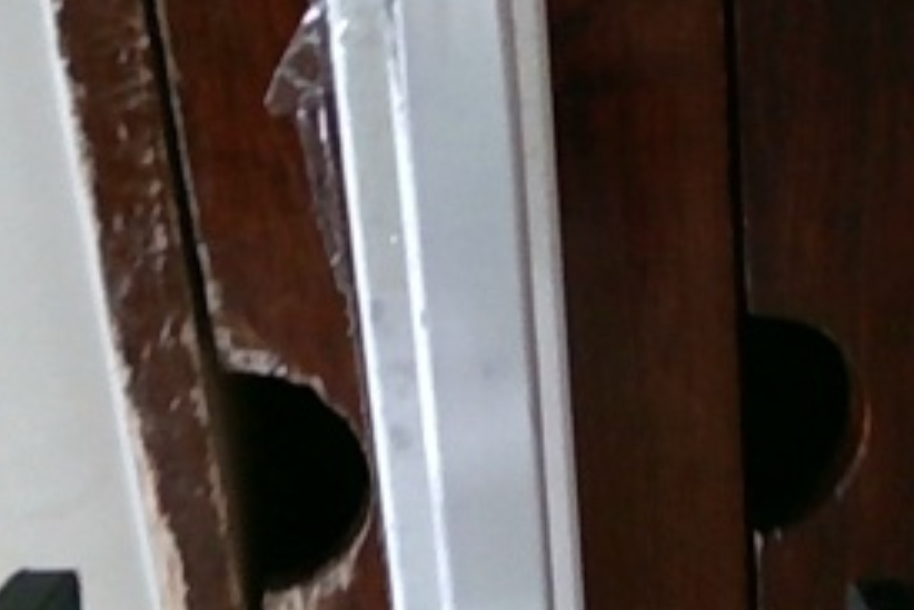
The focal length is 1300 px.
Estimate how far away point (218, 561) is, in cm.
20.5
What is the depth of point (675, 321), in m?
0.200
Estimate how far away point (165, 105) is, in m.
0.184
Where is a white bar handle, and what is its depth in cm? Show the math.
Position in the image: (448, 365)
Endpoints: (359, 324), (562, 311)
Size in pixels = √((562 − 359)² + (324 − 311)²) = 203 px
Real size ≈ 2.9 cm
Depth = focal length × real size ÷ size in pixels = 1300 × 2.9 ÷ 203 = 18.6 cm
